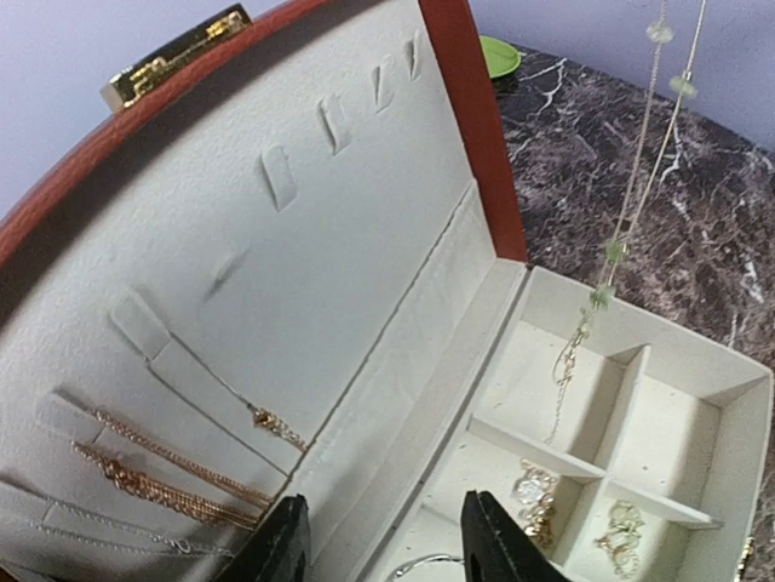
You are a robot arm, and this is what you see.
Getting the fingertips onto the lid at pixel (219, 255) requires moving 4.1 centimetres left, 5.6 centimetres up and 2.8 centimetres forward.
